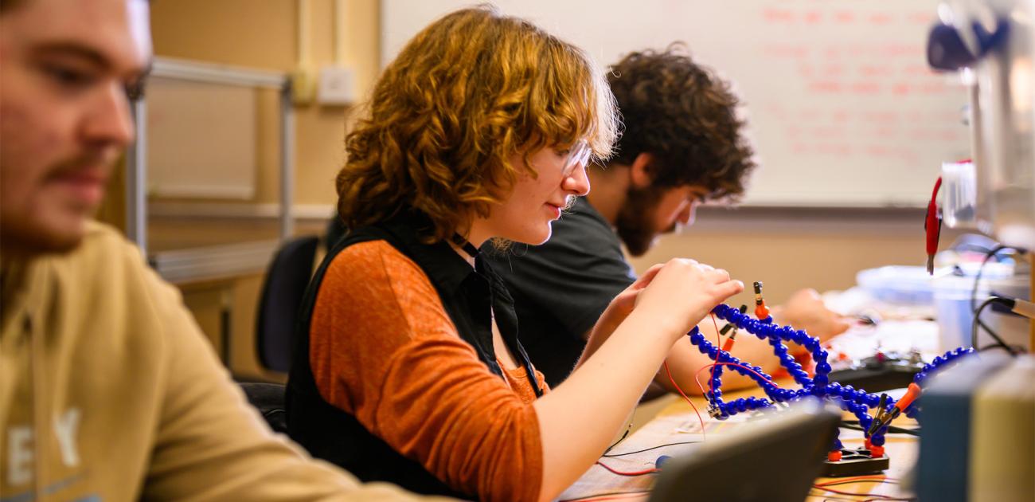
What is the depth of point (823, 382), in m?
1.18
